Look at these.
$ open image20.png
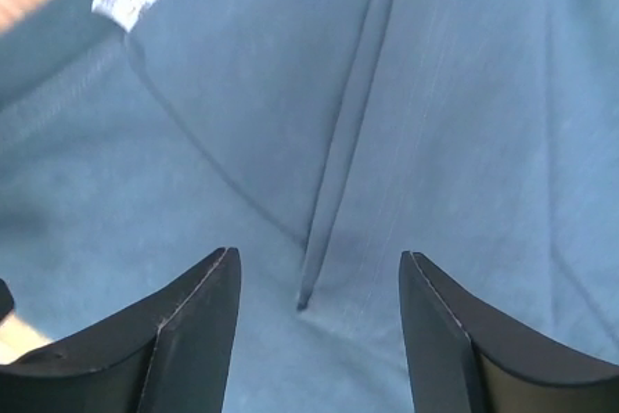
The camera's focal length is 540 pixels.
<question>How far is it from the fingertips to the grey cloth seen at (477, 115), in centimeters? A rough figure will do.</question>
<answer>9</answer>
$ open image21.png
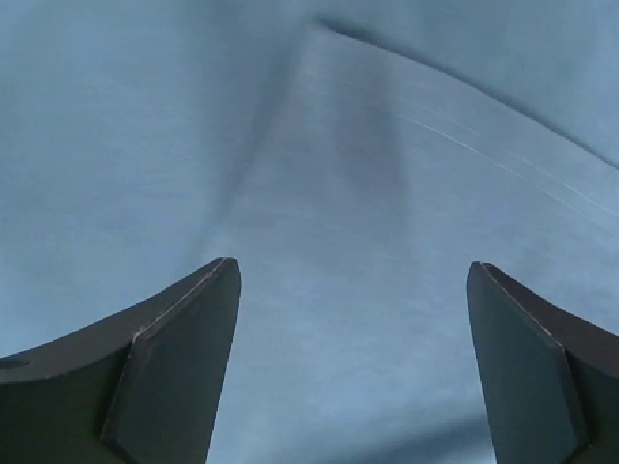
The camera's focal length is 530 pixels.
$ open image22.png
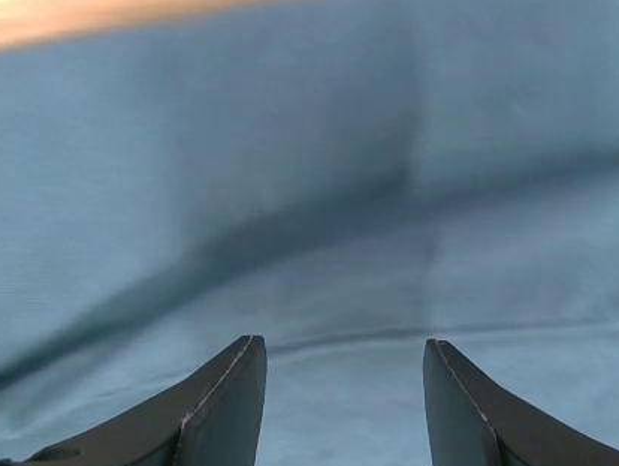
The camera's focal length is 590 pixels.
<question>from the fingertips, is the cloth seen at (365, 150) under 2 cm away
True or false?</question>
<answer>false</answer>
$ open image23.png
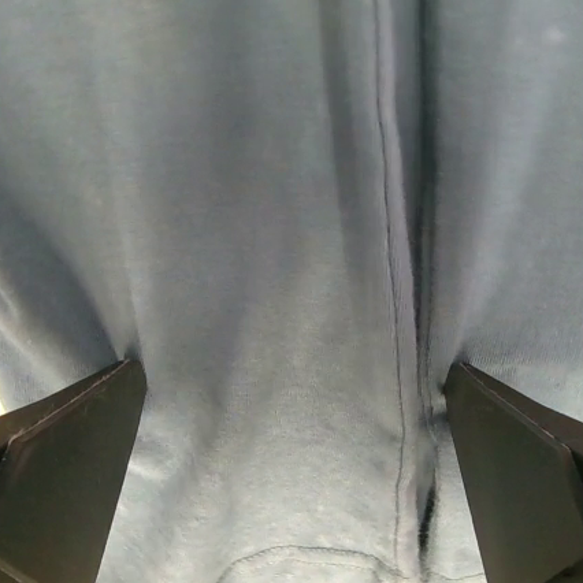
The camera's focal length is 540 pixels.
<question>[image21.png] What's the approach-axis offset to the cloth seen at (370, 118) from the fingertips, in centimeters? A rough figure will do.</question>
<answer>8</answer>
